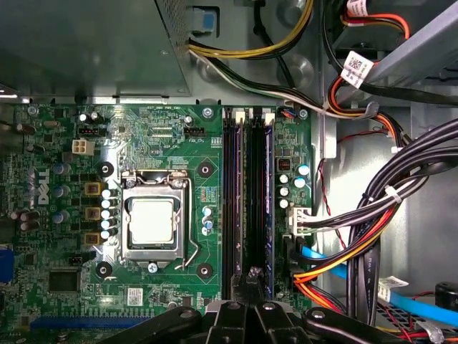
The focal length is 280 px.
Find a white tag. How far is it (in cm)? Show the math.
Position in the image: (356, 66)
Edge pixels: (345, 63), (366, 76)
Apparent size = sqrt((366 - 345)^2 + (76 - 63)^2) = 25 px
Real size: about 1.3 cm
Depth = focal length * real size / apparent size = 280 * 1.3 / 25 = 14.6 cm
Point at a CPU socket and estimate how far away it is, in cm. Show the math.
Position in the image: (156, 214)
Edge pixels: (156, 170), (156, 261)
Apparent size = 261 - 170 = 91 px
Real size: about 6.7 cm
Depth = focal length * real size / apparent size = 280 * 6.7 / 91 = 20.6 cm
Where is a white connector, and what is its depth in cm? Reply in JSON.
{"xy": [83, 147], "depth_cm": 20.2}
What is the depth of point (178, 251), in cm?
20.7
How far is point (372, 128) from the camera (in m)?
0.232
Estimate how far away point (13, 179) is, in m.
0.212
